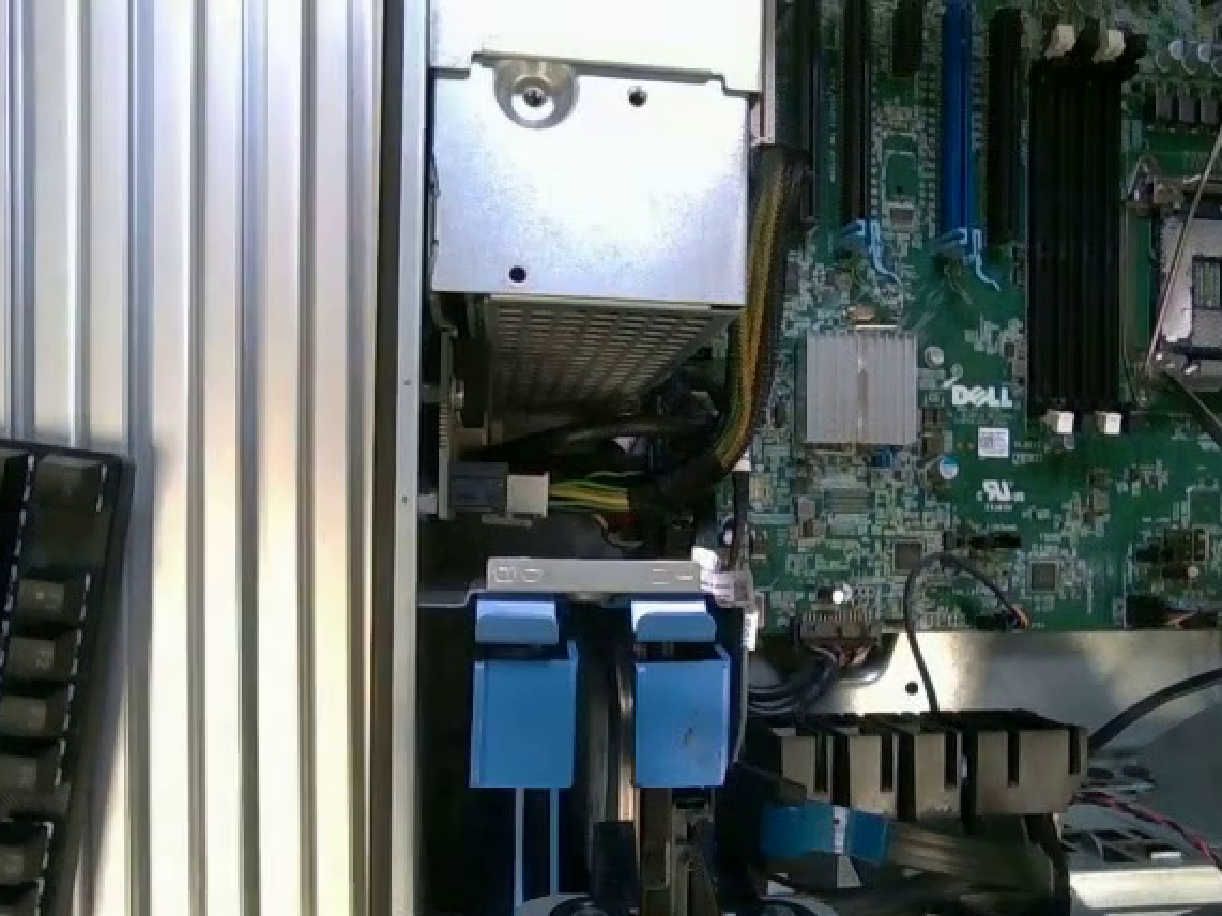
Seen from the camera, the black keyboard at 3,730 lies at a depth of 268 mm.
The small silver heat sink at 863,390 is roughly 43 mm across.
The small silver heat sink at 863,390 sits 311 mm from the camera.
